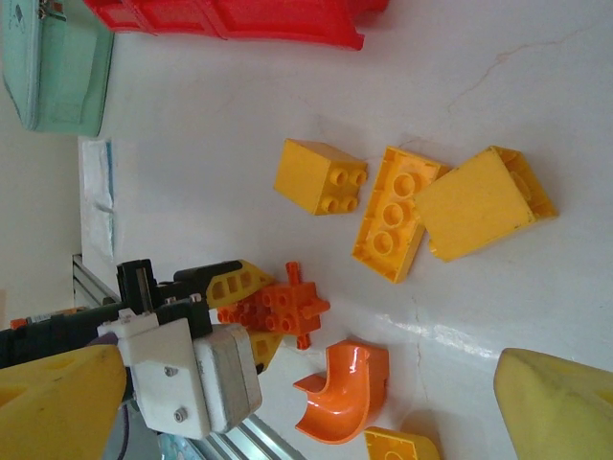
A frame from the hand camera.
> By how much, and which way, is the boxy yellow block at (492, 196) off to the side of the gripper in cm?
6.7 cm right
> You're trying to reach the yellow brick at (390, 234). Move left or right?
right
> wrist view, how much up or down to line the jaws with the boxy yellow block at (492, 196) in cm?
2.2 cm up
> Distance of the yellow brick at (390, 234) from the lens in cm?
19.4 cm
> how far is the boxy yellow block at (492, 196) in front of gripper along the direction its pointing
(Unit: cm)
6.0 cm
